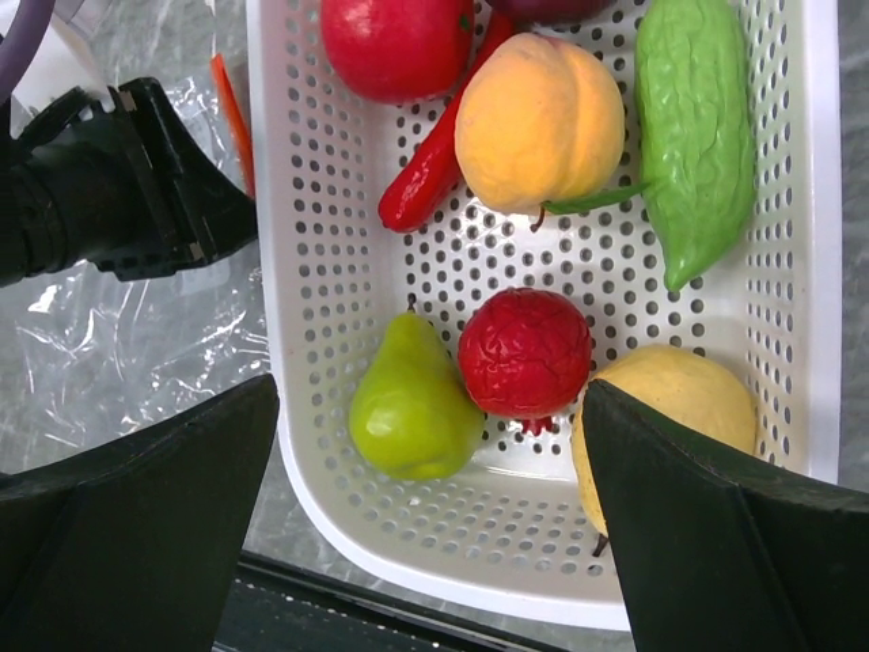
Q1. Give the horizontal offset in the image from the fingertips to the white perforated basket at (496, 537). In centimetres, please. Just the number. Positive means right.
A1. 3.1

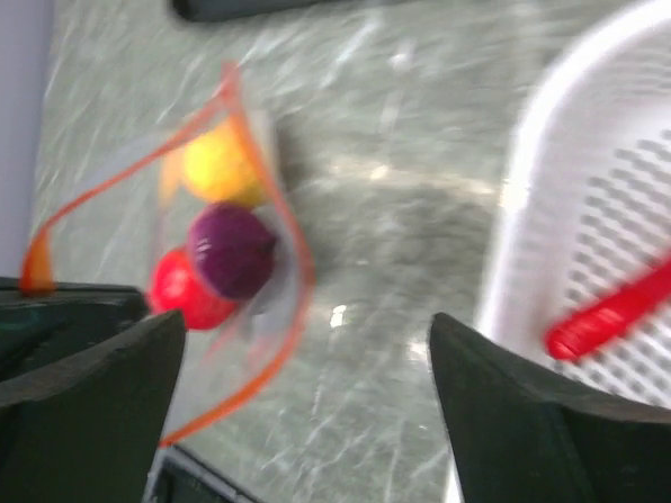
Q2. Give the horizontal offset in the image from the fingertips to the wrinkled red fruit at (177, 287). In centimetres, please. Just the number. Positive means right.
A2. -11.6

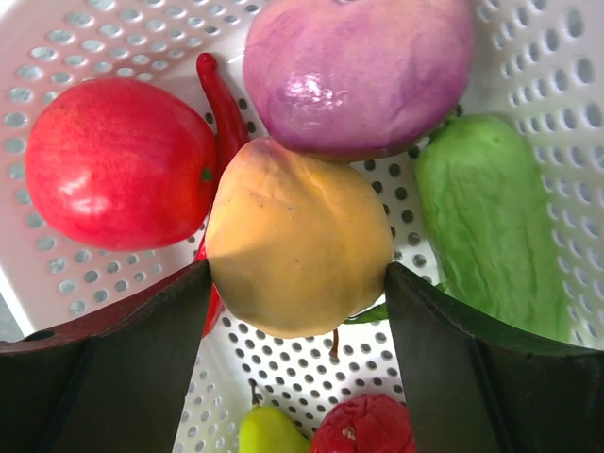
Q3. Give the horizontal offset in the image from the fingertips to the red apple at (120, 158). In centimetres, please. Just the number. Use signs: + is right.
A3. -6.6

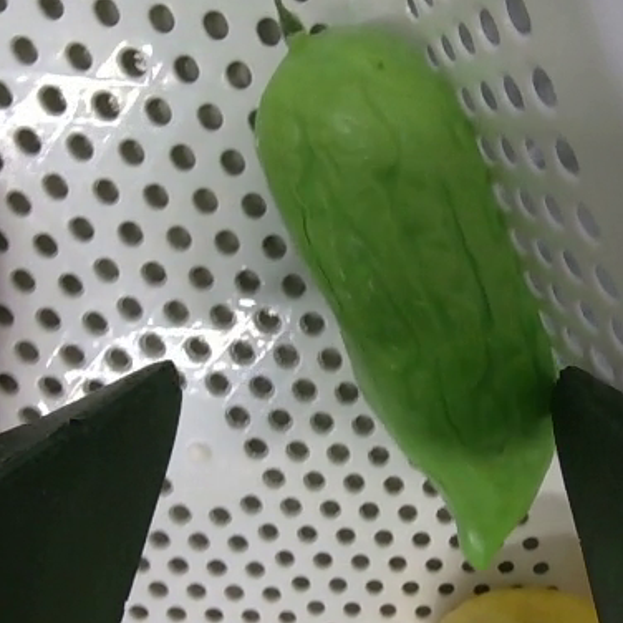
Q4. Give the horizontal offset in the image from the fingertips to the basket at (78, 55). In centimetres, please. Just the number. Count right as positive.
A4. -6.6

